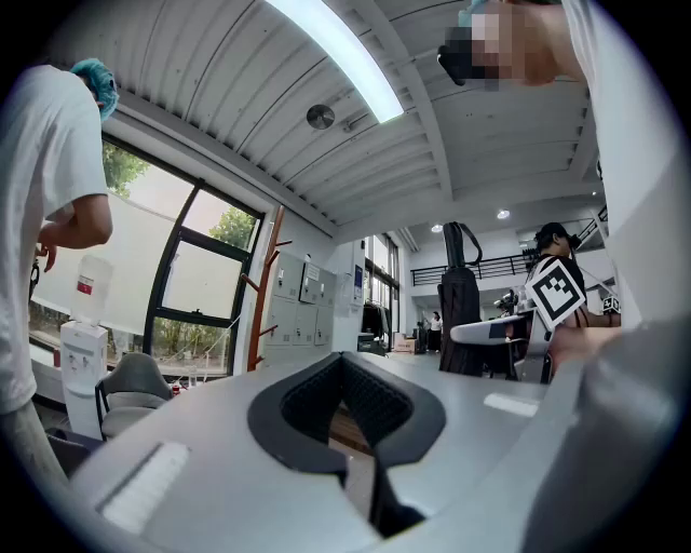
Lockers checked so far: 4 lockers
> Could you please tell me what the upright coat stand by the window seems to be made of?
It seems to be wood.
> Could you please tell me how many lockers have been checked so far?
4 lockers
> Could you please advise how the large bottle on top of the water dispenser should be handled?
Please keep it upright and lift it with both hands, as it may be heavy.
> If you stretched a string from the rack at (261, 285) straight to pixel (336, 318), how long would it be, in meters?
1.60 m.
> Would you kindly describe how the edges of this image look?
The view is curved by a wide-angle lens, and the corners are dark.
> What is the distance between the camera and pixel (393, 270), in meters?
5.83 m.
